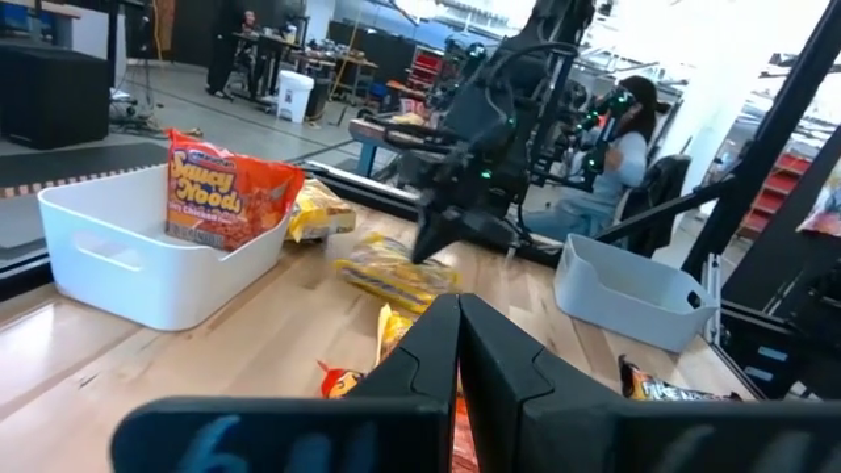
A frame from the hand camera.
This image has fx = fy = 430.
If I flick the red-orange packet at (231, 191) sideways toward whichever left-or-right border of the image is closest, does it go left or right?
Left
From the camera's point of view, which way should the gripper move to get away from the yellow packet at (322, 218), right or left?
Right
